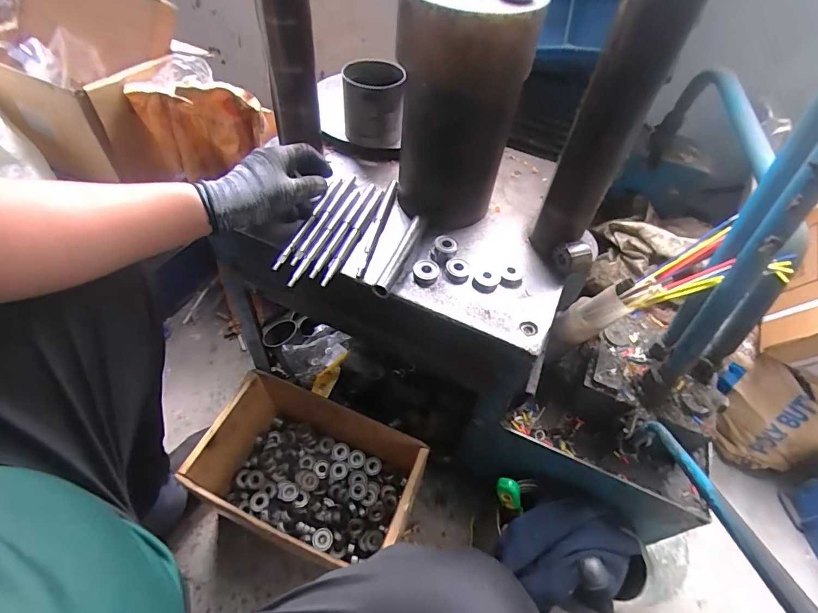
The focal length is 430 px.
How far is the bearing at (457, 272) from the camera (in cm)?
51.6
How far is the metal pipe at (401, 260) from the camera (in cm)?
51.3
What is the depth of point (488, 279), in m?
0.504
